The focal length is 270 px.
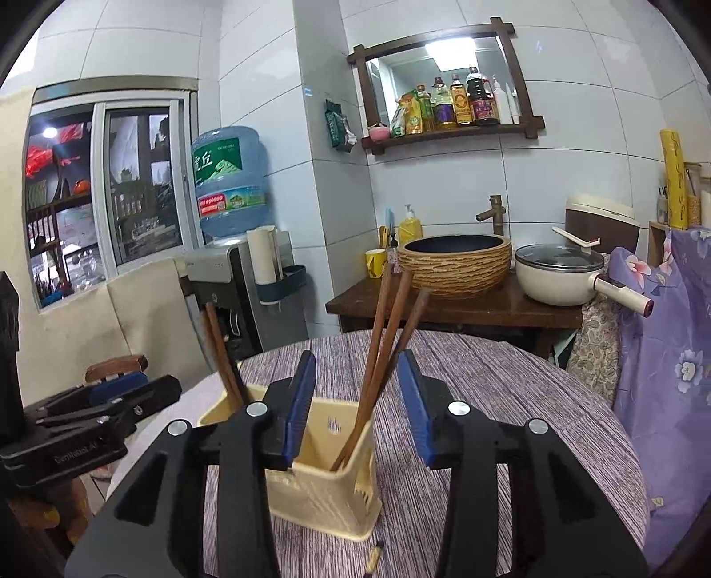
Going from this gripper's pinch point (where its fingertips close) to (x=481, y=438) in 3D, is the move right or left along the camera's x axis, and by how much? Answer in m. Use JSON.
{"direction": "right", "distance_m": 0.036}

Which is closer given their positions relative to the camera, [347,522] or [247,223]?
[347,522]

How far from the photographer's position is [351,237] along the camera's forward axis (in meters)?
1.039

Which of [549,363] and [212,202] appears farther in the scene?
[212,202]

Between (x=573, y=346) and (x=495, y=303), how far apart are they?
0.260 metres

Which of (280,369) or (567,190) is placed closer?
(280,369)

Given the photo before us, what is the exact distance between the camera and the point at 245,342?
34.48 inches

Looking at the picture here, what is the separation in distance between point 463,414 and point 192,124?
129.8cm

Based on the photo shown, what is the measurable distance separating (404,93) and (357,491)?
4.190 feet

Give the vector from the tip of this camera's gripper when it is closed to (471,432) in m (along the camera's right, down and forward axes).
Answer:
(0.033, 0.007, -0.061)

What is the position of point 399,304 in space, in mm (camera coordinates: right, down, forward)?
(27, 11, 169)

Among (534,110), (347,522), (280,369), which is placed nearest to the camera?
(347,522)

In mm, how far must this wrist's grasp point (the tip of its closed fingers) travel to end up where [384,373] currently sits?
58

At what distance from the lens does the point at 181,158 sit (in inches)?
34.05

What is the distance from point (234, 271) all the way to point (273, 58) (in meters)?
0.833

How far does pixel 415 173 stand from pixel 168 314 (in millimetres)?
1136

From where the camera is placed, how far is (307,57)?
0.738 m

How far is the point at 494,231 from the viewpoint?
907mm

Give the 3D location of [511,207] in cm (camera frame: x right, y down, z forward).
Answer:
(60.4, -30.9, 91.1)

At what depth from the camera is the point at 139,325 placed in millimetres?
744

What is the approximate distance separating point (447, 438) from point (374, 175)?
1.208 metres

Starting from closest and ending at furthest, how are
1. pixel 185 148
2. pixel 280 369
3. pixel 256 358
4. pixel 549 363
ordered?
pixel 549 363 → pixel 280 369 → pixel 256 358 → pixel 185 148

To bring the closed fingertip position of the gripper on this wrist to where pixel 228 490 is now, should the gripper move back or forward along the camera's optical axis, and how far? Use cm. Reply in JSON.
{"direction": "back", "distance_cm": 8.1}

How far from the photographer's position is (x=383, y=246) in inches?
45.67

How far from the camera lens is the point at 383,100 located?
3.299 ft

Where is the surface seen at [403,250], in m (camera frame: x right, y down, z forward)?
(0.144, -0.110, 0.815)

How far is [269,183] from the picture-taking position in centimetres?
93.7
